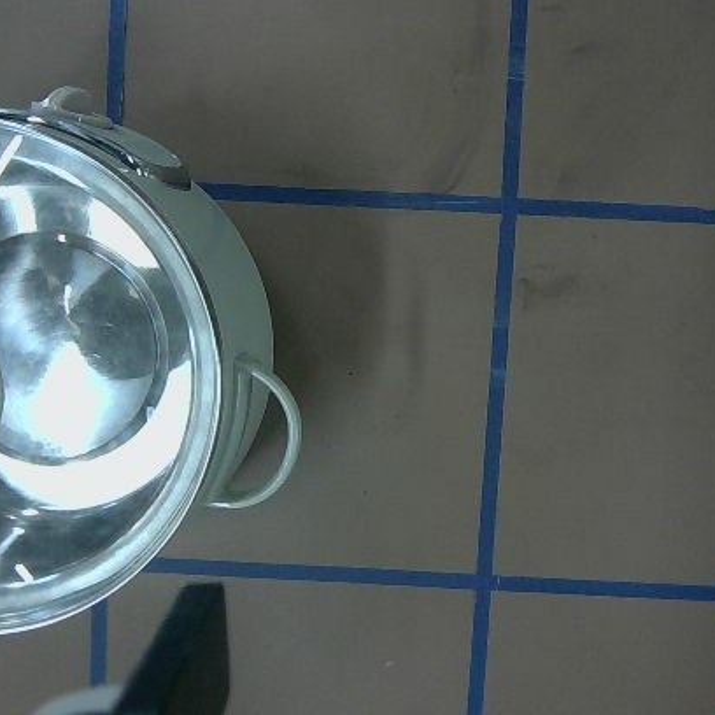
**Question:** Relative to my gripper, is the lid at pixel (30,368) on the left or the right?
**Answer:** left

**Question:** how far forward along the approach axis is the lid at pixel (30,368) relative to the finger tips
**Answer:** 277 mm

